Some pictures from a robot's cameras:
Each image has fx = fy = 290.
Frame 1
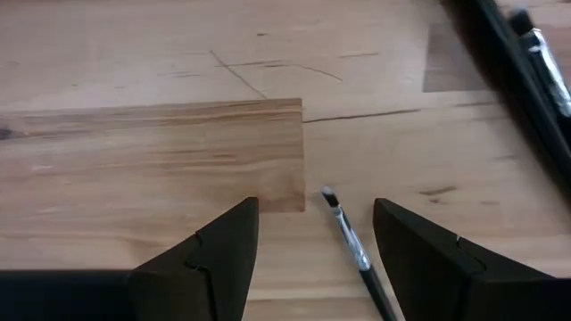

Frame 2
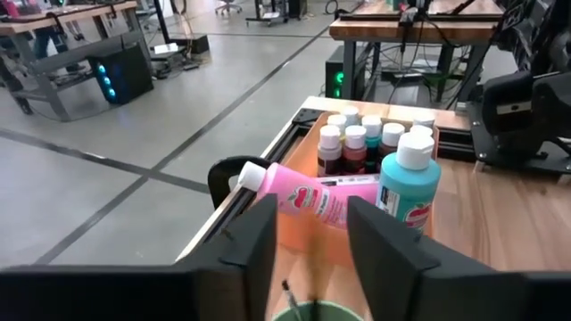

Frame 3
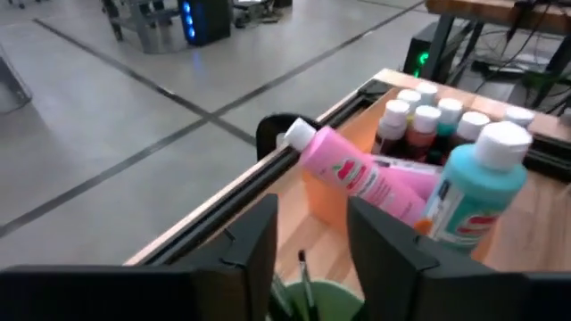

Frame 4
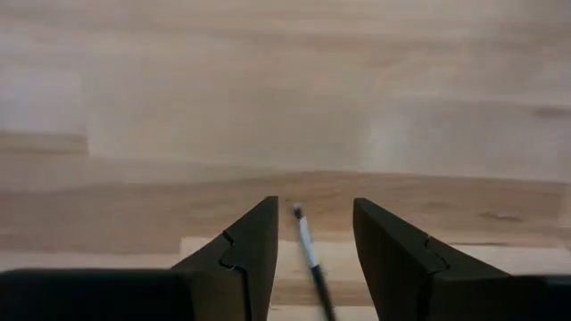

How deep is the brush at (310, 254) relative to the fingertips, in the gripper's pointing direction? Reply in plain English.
About 5.8 centimetres.

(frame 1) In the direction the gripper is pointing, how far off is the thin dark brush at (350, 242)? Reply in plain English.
Roughly 1.3 centimetres ahead of the tips.

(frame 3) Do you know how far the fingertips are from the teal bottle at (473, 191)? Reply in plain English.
approx 15.0 centimetres

